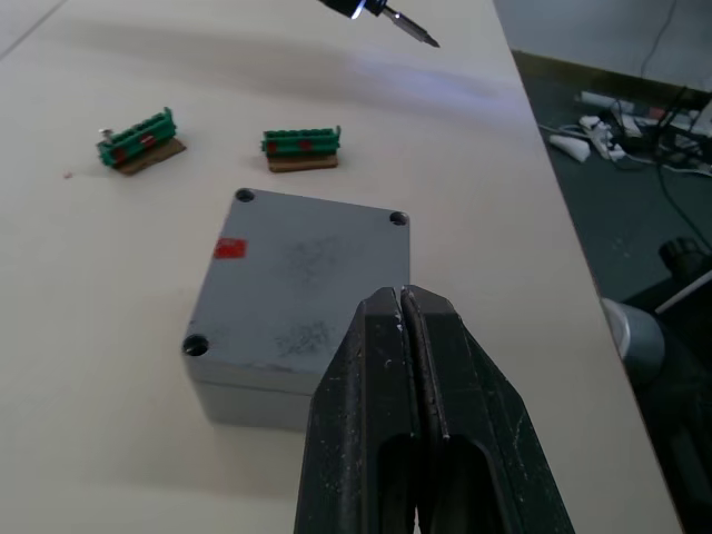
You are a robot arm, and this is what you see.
Prompt: Which is nearer to us in this shot, the lid @ (299, 293) or the point at (591, 129)?
Response: lid @ (299, 293)

Prompt: In terms of distance from the camera, does the point at (609, 363) exceed the point at (234, 167)?
Response: no

Prompt: Depth check: which is nearer the camera, the point at (448, 332) or the point at (216, 265)?
Response: point at (448, 332)

Prompt: Which is the more distant of the point at (354, 106) and the point at (299, 365)?
Response: point at (354, 106)

